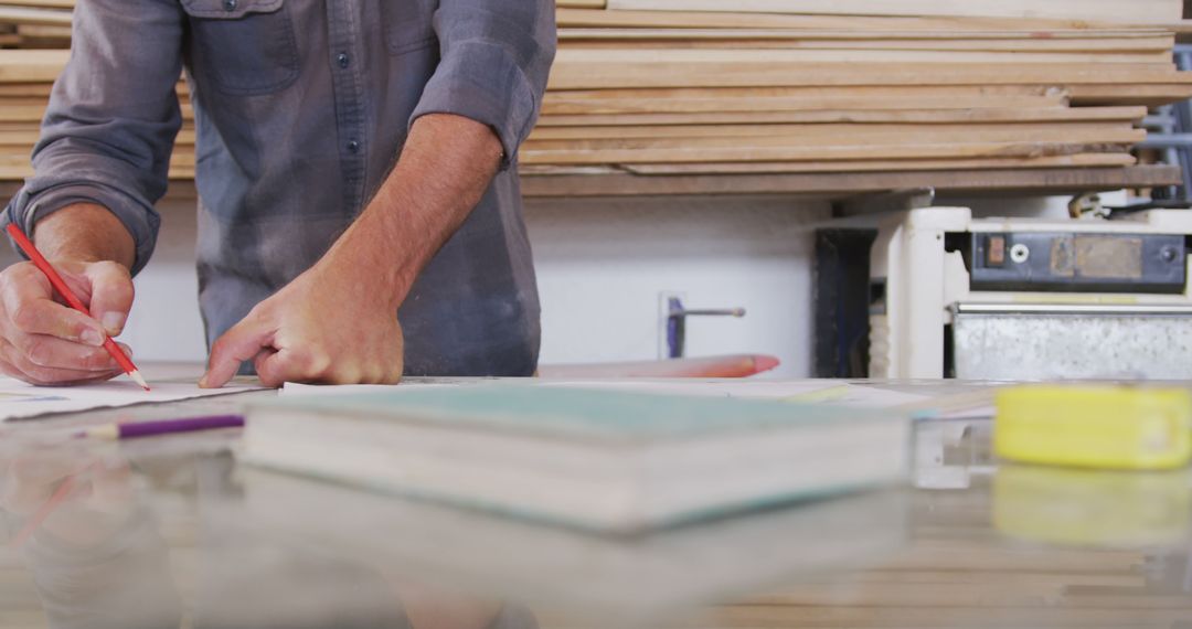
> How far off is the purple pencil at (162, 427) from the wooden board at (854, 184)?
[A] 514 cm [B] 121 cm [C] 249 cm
B
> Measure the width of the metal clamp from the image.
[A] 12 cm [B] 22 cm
A
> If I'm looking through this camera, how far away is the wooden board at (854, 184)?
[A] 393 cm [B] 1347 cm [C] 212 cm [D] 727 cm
C
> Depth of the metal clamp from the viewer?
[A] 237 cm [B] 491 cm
A
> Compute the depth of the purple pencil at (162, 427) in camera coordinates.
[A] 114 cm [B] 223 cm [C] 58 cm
A
